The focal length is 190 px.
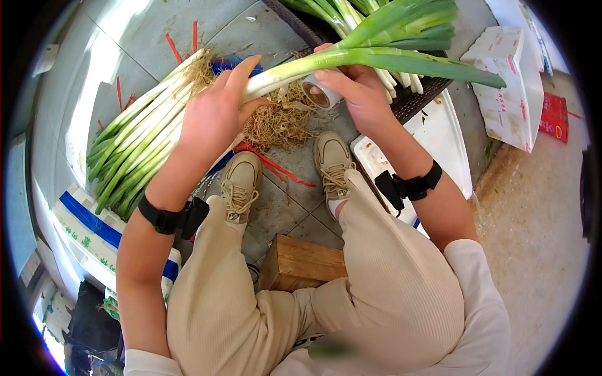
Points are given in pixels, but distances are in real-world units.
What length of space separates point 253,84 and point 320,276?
0.514m

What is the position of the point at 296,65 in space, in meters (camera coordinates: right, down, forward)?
(-0.006, -0.147, 0.184)

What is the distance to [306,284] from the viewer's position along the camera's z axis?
1.709 ft

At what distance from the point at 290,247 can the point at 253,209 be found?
0.171 metres

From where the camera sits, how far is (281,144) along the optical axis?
20.41 inches

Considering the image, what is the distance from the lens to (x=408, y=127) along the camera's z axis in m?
0.546

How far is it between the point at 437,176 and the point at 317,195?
408 mm

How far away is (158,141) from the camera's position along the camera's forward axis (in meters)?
0.393

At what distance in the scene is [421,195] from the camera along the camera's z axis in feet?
0.830

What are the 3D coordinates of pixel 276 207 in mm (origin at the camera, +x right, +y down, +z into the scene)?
(-79, 38, 613)

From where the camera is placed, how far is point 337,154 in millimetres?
516

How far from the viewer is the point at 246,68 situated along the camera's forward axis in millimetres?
191

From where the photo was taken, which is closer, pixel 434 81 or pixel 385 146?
pixel 385 146

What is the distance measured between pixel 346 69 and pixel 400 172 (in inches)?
6.65

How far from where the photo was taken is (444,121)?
1.772 ft

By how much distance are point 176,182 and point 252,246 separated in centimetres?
50.2

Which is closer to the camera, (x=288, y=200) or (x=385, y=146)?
(x=385, y=146)

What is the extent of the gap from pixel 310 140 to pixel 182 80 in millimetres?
392

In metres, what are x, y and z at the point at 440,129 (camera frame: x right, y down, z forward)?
(0.522, -0.246, 0.555)

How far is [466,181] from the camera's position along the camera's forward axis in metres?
0.680
